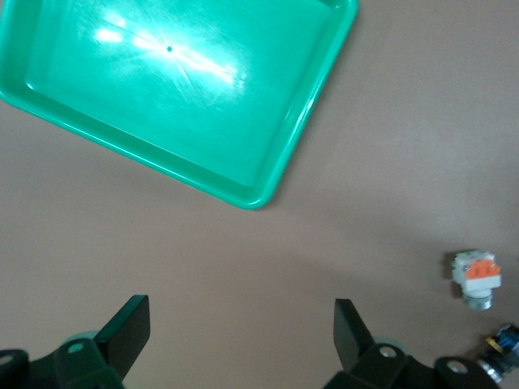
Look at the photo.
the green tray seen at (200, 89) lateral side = left
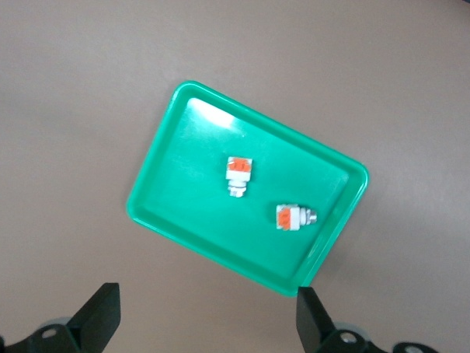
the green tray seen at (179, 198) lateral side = left
